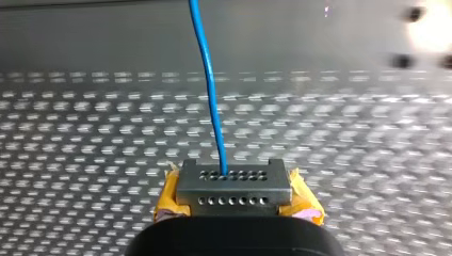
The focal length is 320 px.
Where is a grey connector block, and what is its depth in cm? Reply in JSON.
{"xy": [246, 193], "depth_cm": 11.1}
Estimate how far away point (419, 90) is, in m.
0.221
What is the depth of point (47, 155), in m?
0.300
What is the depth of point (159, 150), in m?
0.277
